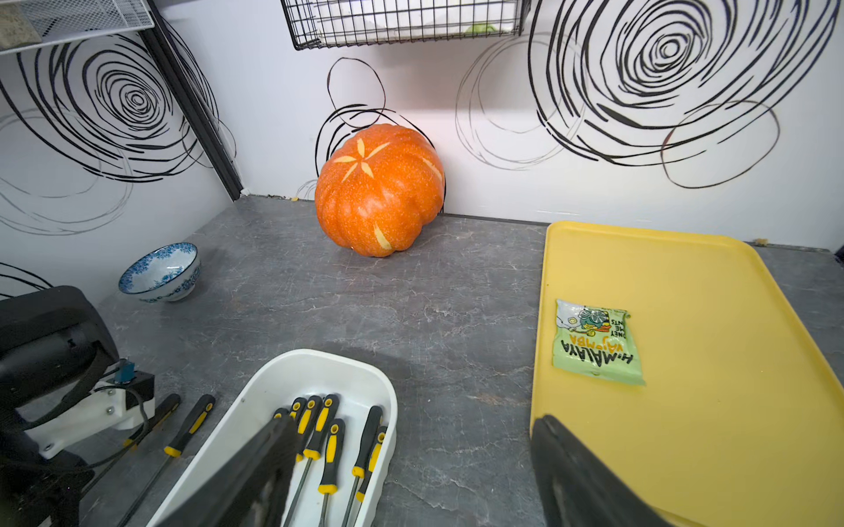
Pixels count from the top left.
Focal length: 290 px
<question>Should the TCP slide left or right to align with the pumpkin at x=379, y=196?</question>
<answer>left</answer>
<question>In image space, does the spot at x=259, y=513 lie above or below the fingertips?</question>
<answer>below</answer>
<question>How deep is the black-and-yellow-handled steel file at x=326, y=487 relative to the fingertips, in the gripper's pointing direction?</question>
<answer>9.6 centimetres</answer>
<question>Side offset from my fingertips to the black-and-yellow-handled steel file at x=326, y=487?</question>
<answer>left 8.3 centimetres</answer>
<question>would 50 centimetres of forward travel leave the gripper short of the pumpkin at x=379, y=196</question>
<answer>no</answer>
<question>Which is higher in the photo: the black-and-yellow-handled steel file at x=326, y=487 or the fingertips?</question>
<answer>the fingertips</answer>
